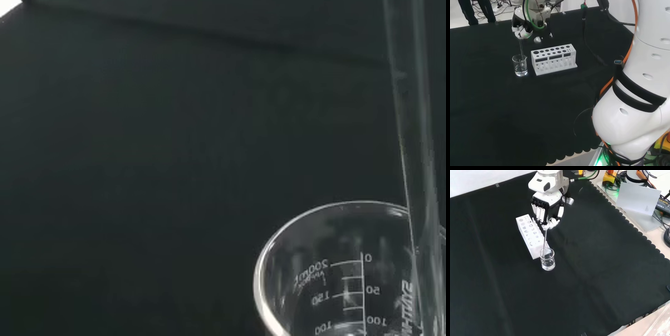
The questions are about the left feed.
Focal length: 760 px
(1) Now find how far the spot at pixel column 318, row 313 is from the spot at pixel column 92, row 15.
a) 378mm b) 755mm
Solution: a
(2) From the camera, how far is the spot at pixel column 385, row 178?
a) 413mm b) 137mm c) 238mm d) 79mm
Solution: a
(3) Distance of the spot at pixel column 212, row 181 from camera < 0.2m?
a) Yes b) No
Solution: b
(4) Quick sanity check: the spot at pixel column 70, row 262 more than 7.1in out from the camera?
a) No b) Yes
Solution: b
